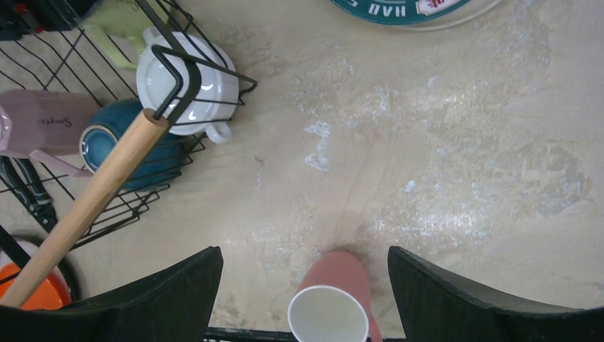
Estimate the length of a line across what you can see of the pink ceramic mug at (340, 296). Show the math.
Actual size ≈ 7.7 cm
Edges: (295, 296), (370, 296)
Size in pixels = 370 - 295 = 75 px
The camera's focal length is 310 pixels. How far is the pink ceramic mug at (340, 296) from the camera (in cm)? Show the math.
Depth = focal length × actual size / size in pixels = 310 × 7.7 / 75 = 31.8 cm
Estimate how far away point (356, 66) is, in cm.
34.8
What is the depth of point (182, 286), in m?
0.099
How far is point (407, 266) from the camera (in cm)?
11.6
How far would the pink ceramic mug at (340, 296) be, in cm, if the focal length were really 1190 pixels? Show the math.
Depth = focal length × actual size / size in pixels = 1190 × 7.7 / 75 = 122.2 cm
